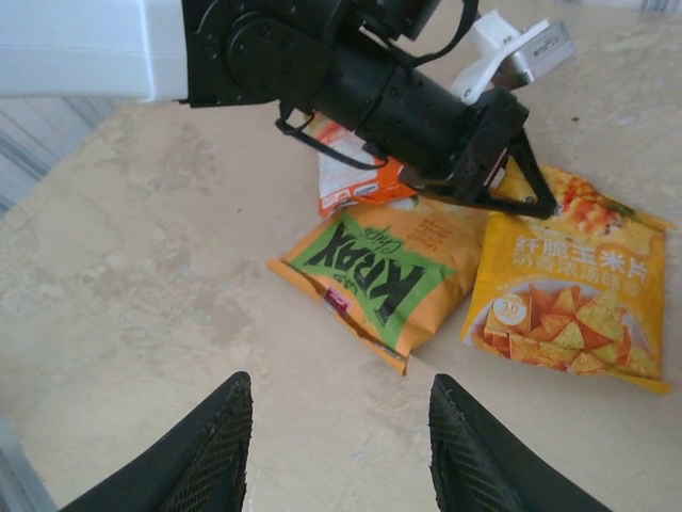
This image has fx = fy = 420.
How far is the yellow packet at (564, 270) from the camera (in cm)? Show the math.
Actual span ≈ 12.6 cm
Edges: (482, 252), (664, 294)
Apparent span = √((664 − 482)² + (294 − 252)²) = 187 px
Depth = focal length × actual span / apparent span = 420 × 12.6 / 187 = 28.3 cm
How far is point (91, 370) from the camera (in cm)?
40.1
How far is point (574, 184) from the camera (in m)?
0.312
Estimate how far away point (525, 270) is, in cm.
28.6
